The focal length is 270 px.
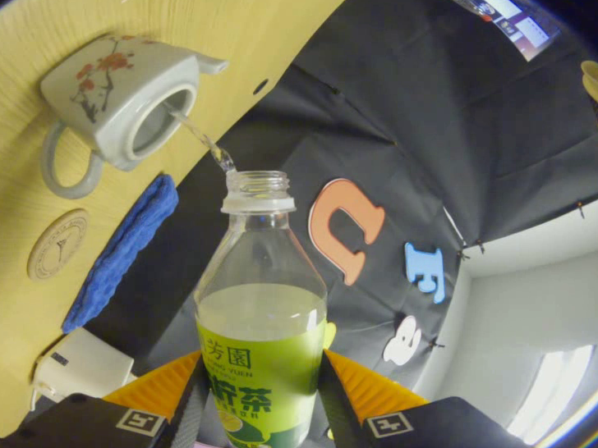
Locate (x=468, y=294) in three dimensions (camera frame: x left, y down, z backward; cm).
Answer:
(-186.4, 81.0, -234.1)

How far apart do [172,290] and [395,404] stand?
1.996ft

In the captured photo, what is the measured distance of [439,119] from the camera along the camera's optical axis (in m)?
0.828

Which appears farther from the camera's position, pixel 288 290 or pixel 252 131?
pixel 252 131

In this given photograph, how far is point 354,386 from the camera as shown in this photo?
9.6cm

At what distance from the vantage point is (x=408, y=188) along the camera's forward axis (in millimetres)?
1147

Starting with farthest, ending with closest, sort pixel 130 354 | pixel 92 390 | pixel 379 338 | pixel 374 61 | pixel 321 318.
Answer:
pixel 379 338 > pixel 374 61 > pixel 130 354 > pixel 92 390 > pixel 321 318

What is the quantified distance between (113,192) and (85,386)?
1.248 ft

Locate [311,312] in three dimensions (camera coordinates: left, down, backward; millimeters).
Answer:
(-6, 43, -108)

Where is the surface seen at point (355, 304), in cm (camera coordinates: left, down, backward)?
(-20.5, 32.1, -88.4)

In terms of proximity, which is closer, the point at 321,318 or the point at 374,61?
the point at 321,318

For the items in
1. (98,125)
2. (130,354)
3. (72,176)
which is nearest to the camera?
(98,125)

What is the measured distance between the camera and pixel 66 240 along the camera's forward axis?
207 millimetres

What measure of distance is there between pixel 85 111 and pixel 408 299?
1234mm

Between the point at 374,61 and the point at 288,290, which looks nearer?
the point at 288,290

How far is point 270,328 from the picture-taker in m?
0.098

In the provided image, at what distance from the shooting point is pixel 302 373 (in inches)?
4.16

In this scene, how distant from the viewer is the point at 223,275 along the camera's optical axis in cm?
11.1

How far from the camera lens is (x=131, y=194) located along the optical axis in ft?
1.209

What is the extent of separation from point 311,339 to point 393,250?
102.1cm

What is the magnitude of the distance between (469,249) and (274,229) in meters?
1.827

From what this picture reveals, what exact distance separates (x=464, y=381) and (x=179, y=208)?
2.636 m

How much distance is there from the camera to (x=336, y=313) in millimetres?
829
